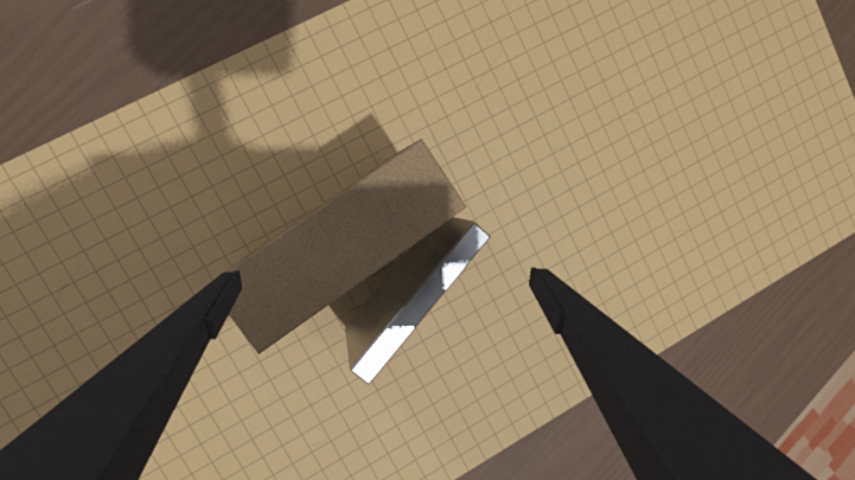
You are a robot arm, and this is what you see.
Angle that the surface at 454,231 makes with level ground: 90°
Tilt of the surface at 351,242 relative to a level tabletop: 0°
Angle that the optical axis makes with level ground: 77°
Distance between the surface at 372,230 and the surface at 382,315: 0.047 metres
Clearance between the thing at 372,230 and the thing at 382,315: 0.008 metres
